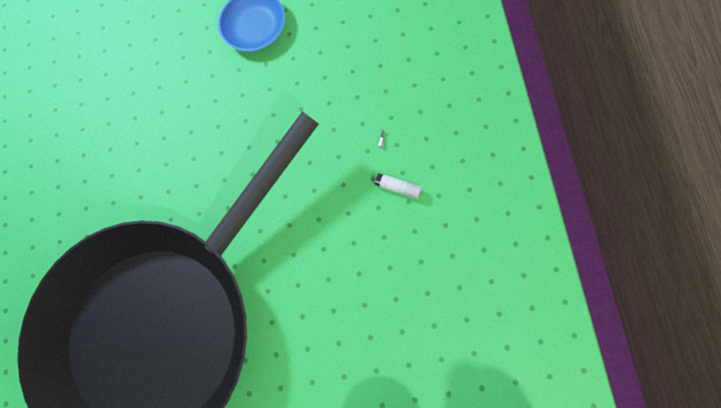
- When you look at this photo, can you tell me which of the two, point 172,361 or the bowl @ 251,23, is positioned farther away from the camera that took it? Return JSON.
- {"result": "bowl @ 251,23"}
- Tell me the distance from the viewpoint to the pan @ 145,311. Report lengths in centimetres. Return JSON.
- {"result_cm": 56}
- the camera and the battery @ 398,185 less than 80 cm apart? Return JSON.
- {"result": true}
- Depth reading at point 433,161, in centimetres? Return JSON.
- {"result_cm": 57}
